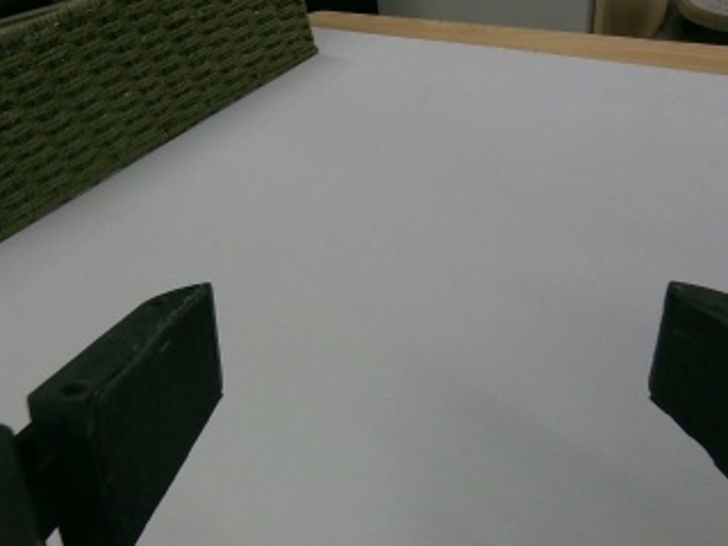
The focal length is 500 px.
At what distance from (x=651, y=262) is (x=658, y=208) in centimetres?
4.3

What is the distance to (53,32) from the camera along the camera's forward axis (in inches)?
14.25

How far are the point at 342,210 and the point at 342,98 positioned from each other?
0.163 meters

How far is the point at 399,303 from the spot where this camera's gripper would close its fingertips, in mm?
144

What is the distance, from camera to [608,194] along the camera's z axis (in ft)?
0.908

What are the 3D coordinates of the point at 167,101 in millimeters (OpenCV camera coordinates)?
(-169, -148, 434)

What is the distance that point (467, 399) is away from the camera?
20.8 centimetres

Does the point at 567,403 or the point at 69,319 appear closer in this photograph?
the point at 567,403

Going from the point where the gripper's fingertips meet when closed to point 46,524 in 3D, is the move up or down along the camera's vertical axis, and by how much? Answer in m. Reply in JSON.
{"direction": "down", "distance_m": 0.025}

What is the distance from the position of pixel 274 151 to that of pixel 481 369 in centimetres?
26.0

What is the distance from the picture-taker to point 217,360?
9.5cm

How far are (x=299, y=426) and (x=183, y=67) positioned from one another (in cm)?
35.0

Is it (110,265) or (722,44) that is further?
(722,44)

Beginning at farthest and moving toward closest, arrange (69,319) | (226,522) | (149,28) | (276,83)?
(276,83), (149,28), (69,319), (226,522)

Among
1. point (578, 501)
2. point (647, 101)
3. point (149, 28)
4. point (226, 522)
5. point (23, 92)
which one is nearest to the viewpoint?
point (578, 501)

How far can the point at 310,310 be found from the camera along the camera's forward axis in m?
0.265

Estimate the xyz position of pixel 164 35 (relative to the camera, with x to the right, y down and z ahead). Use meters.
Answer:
(-0.163, -0.196, 0.413)

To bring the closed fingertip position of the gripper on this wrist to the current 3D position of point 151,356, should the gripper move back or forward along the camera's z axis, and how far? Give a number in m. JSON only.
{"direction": "back", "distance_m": 0.038}

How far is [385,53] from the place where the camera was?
49.1 centimetres

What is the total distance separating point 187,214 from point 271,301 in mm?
125

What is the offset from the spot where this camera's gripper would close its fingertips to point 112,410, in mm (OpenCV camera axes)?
(-47, 11, -47)

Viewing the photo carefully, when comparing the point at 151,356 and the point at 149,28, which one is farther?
the point at 149,28

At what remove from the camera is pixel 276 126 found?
0.427 metres

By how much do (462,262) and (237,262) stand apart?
0.137 metres

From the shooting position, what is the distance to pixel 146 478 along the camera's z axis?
0.073 meters

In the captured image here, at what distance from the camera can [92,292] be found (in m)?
0.319

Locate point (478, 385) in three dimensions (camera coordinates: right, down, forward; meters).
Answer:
(0.050, 0.049, 0.211)
